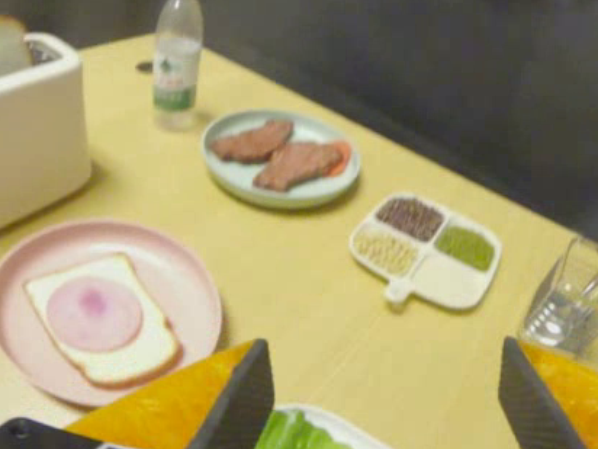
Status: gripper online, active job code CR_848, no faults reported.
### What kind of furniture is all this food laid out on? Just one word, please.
Table

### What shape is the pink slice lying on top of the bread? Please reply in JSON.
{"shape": "round"}

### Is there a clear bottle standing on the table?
Yes, a clear bottle with a green and white label is standing there.

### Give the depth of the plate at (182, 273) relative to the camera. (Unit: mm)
about 449 mm

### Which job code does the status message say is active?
Job code CR_848

